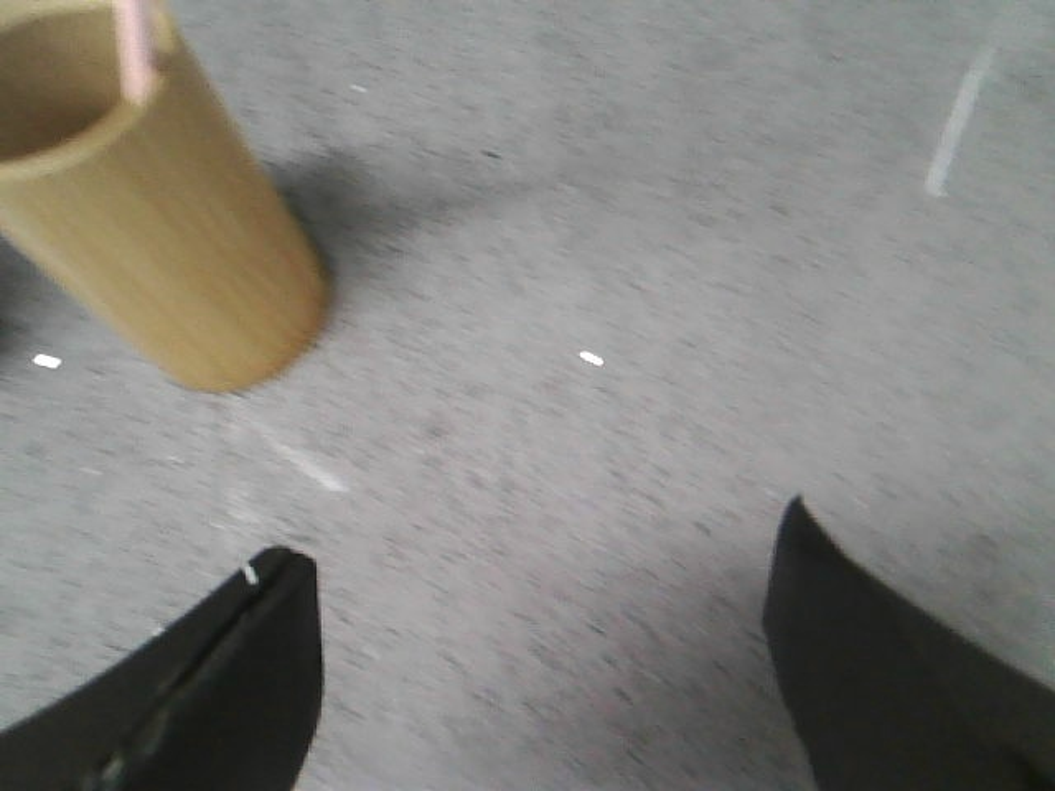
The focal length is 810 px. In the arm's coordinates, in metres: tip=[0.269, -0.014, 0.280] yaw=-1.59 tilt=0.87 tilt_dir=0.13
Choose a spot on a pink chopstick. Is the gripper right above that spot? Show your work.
Pink chopstick: pixel (129, 61)
Spot straight below the gripper: (631, 719)
Error right in the image ≈ -0.114 m
Error up in the image ≈ 0.155 m
Image right, in the arm's axes = (cos(yaw), sin(yaw)) = (cos(-1.59), sin(-1.59)) = (-0.019, -1.000)
Image up, in the arm's axes = (-sin(yaw), cos(yaw)) = (1.000, -0.019)
Move = error right × image right + error up × image up = -0.114 × (-0.019, -1.000) + 0.155 × (1.000, -0.019) = (0.157, 0.111) m
New position = tip + move = (0.269, -0.014) + (0.157, 0.111) = (0.426, 0.097) m
Distance to move = √(0.157² + 0.111²) = 0.192 m
Lined up (within 0.02 m)? 0.192 ≥ 0.02, so no
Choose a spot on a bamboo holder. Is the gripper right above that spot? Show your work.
Bamboo holder: pixel (144, 205)
Spot straight below the gripper: (631, 719)
Error right in the image ≈ -0.123 m
Error up in the image ≈ 0.131 m
Image right, in the arm's axes = (cos(yaw), sin(yaw)) = (cos(-1.59), sin(-1.59)) = (-0.019, -1.000)
Image up, in the arm's axes = (-sin(yaw), cos(yaw)) = (1.000, -0.019)
Move = error right × image right + error up × image up = -0.123 × (-0.019, -1.000) + 0.131 × (1.000, -0.019) = (0.133, 0.121) m
New position = tip + move = (0.269, -0.014) + (0.133, 0.121) = (0.402, 0.107) m
Distance to move = √(0.133² + 0.121²) = 0.180 m
Lined up (within 0.02 m)? 0.180 ≥ 0.02, so no
